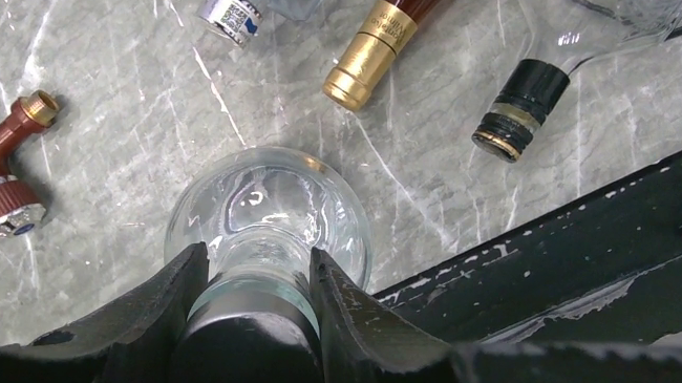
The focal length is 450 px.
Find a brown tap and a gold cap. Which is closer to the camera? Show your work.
Brown tap: at (9, 206), depth: about 30.7 cm
Gold cap: at (386, 32), depth: about 26.2 cm
Comparison: 26.2 < 30.7
Closer to the camera: gold cap
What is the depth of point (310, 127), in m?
0.321
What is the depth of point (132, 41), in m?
0.321
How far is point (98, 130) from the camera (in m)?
0.331
